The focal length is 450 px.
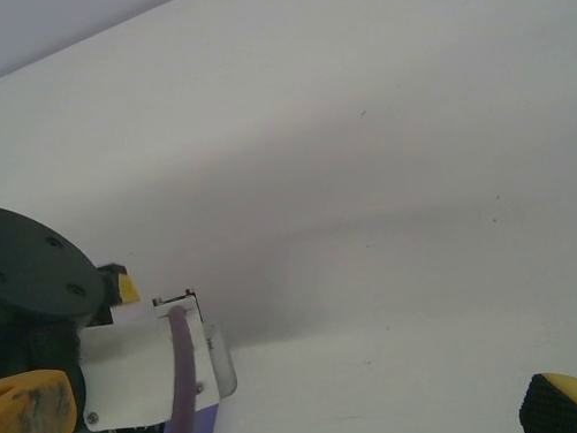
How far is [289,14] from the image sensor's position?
46.8 cm

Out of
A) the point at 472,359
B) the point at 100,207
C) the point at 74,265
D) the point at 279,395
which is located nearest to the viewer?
the point at 74,265

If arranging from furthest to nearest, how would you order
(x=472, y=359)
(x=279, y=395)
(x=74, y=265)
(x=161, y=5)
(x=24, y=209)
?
(x=161, y=5), (x=24, y=209), (x=279, y=395), (x=472, y=359), (x=74, y=265)

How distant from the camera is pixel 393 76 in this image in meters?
0.38

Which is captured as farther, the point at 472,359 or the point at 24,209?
the point at 24,209

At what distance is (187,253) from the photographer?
38.6 centimetres

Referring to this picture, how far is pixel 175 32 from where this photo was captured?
0.54m

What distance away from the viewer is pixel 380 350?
28.7 cm

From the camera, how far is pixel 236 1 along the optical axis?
51.6 centimetres

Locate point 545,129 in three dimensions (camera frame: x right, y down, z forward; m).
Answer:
(0.176, -0.060, 0.305)

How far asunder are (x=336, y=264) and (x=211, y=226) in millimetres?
122

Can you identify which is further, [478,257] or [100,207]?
[100,207]

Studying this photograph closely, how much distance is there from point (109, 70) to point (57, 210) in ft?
0.63

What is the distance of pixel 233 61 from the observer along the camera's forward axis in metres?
0.47

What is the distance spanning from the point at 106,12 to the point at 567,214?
602 millimetres

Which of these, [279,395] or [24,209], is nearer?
[279,395]

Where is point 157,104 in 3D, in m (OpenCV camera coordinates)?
(-0.143, -0.122, 0.494)

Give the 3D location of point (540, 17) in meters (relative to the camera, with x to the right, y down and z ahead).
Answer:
(0.195, -0.153, 0.345)

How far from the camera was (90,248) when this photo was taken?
439mm

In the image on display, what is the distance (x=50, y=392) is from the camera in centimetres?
8.7

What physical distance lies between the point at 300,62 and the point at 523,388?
1.077 ft

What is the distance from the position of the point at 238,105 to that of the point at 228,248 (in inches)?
5.91

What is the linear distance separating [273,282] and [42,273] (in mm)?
197
